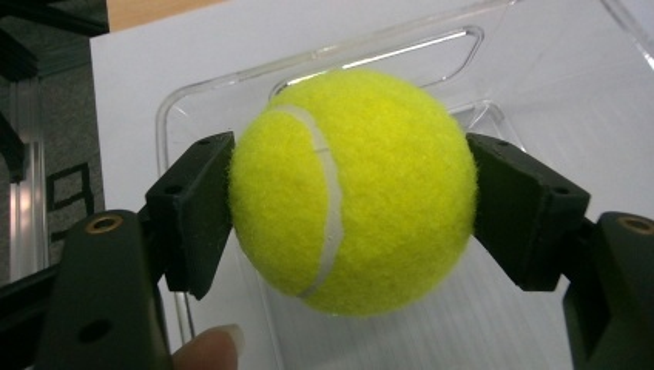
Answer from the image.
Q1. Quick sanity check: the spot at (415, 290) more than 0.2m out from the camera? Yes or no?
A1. No.

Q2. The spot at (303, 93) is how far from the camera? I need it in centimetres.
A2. Maybe 9cm.

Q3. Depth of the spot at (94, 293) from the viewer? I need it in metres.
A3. 0.06m from the camera.

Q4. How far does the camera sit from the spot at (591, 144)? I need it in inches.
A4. The spot at (591, 144) sits about 7in away.

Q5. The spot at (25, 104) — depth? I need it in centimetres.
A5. Maybe 103cm.

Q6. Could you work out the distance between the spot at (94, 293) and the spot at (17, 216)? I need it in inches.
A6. About 45in, straight-line.

